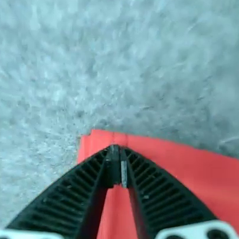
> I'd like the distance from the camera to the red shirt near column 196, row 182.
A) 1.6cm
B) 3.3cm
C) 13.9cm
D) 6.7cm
C
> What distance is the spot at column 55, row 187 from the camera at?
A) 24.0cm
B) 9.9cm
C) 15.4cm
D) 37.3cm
B
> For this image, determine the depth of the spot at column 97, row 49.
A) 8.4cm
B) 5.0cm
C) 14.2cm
C
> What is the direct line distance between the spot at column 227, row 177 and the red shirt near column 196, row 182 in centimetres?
1.7cm
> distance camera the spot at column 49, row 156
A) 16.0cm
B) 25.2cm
A
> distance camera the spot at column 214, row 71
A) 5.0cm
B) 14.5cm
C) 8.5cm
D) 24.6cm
B
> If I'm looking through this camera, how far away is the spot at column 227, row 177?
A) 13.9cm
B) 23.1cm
A
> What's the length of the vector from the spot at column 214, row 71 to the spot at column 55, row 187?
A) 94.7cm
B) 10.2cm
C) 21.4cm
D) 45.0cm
B
